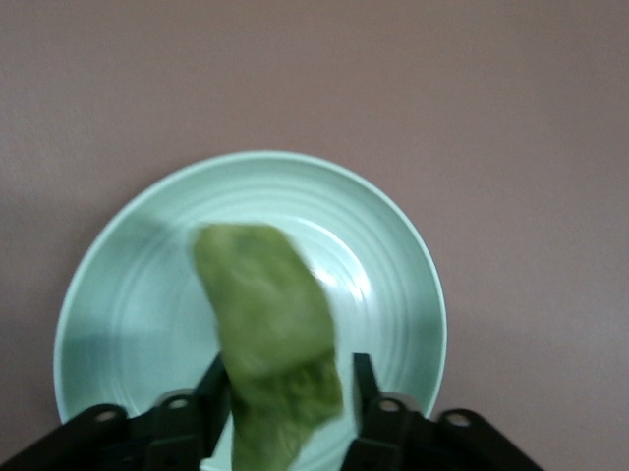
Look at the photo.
For pointing at the lettuce at (270, 333), the required shift in the wrist image is up.
Measured sideways from the fingers, the position of the lettuce at (270, 333) is 0.006 metres to the left.
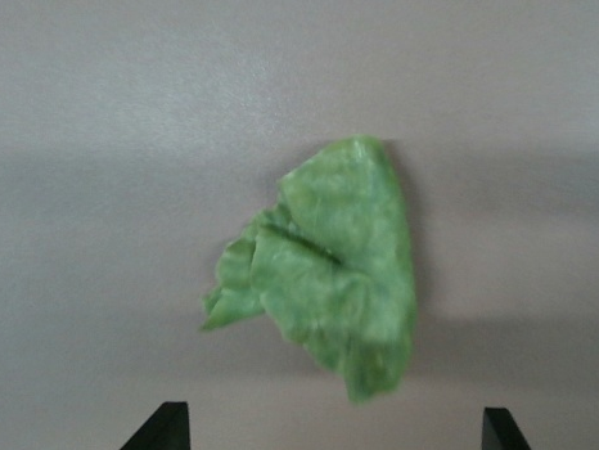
For pointing at the lettuce at (324, 265), the required shift in the wrist image is up.
Measured sideways from the fingers, the position of the lettuce at (324, 265) is 0.009 metres to the left.
